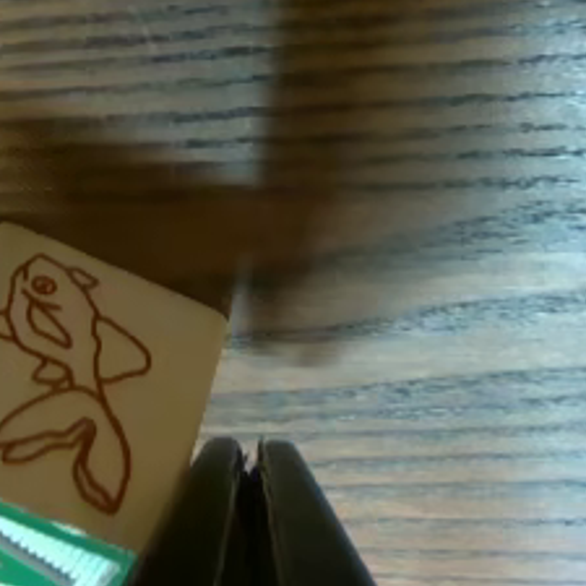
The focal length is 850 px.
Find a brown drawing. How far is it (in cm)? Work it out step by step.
Pixel: (87, 352)
Endpoints: (18, 462), (95, 308)
Apparent size = √((95 − 18)² + (462 − 308)²) = 172 px
Real size ≈ 1.8 cm
Distance from the camera = focal length × real size ÷ apparent size = 850 × 1.8 ÷ 172 = 8.9 cm
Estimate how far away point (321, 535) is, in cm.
6.9
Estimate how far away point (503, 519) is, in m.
0.116
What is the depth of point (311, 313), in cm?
9.7
